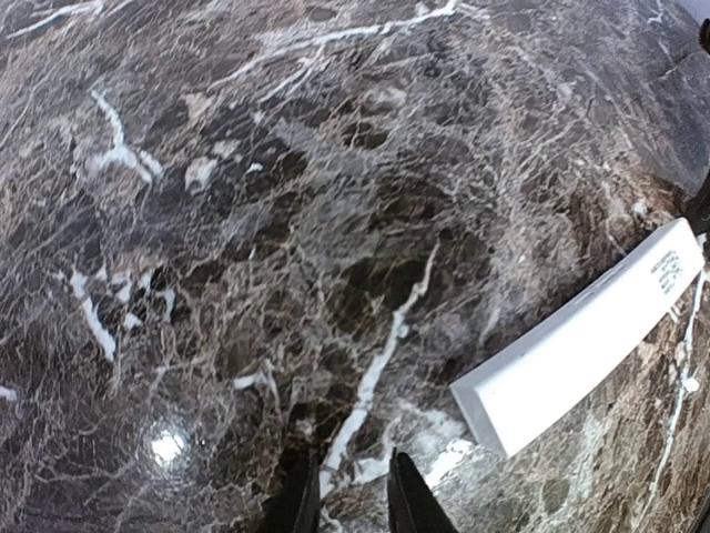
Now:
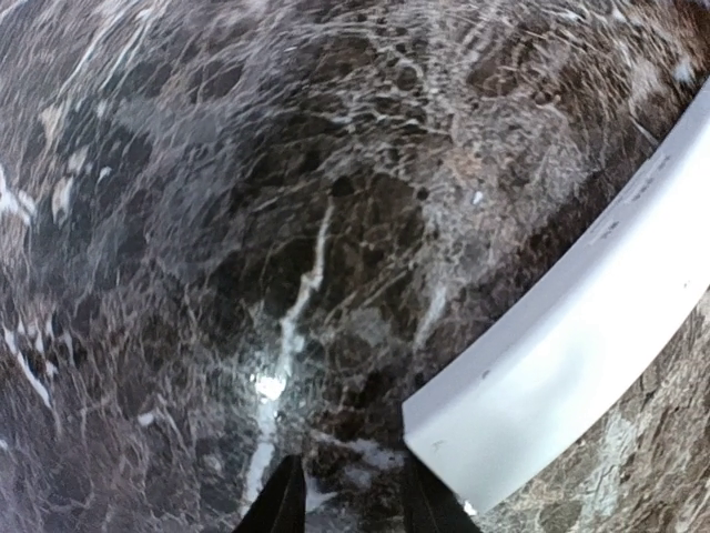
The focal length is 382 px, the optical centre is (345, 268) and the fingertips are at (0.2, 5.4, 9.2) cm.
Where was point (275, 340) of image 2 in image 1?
[387, 326]
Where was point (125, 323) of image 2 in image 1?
[250, 292]
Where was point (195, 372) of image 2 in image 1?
[312, 343]
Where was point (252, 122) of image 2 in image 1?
[391, 174]
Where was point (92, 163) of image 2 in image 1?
[243, 156]
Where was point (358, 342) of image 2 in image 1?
[444, 336]
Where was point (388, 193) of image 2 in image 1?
[472, 245]
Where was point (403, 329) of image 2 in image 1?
[472, 332]
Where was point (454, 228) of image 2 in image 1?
[507, 274]
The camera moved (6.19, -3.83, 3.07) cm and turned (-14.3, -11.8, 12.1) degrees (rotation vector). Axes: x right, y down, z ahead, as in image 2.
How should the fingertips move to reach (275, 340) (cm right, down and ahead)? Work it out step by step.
In image 1: (387, 326)
Lens distortion: small
Without the rotation = (387, 326) rotated by (14.3, 11.8, -12.1) degrees = (471, 212)
Parallax in x = 471 - 275 = 196 px
Pixels from centre = 471 - 345 = 126 px
Depth = (focal length · move right - pixels from centre · move ahead) / parallax = (382 · 6.19 - 126 · 3.07) / 196 = (2364.58 - 386.82) / 196 = 1977.76 / 196 = 10.1 cm
Right of the camera = (x - centre x) · depth / focal length = (275 - 345) · 10.1 / 382 = -1.9 cm
Down from the camera = (y - centre y) · depth / focal length = (340 - 268) · 10.1 / 382 = 1.9 cm
From the fingertips = (right, down, depth) - fingertips = (-1.9, 1.9, 10.1) - (0.2, 5.4, 9.2) = (-2.1, -3.5, 0.9) cm
Would the fingertips close on that exact spot? no
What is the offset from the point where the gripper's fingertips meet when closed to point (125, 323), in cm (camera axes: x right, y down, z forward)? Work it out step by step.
In image 1: (250, 292)
Lens distortion: too large to triangulate
Depth ≈ 10.6 cm
Right of the camera ≈ -6.9 cm
Down from the camera ≈ 1.8 cm
From the fingertips = (right, down, depth) - fingertips = (-6.9, 1.8, 10.6) - (0.2, 5.4, 9.2) = (-7.1, -3.6, 1.4) cm
Would the fingertips close on that exact spot? no
